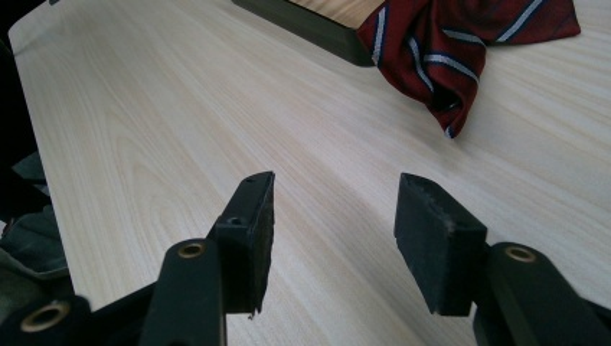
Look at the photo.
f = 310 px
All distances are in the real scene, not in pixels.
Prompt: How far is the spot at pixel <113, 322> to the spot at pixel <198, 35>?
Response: 28.3cm.

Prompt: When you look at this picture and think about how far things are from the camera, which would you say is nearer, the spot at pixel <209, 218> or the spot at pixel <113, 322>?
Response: The spot at pixel <113, 322>.

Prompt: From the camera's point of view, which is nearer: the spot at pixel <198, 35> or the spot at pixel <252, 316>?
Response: The spot at pixel <252, 316>.

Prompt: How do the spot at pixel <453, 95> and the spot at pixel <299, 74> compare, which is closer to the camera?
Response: The spot at pixel <453, 95>.

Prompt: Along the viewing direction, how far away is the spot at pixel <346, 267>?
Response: 14.9cm.

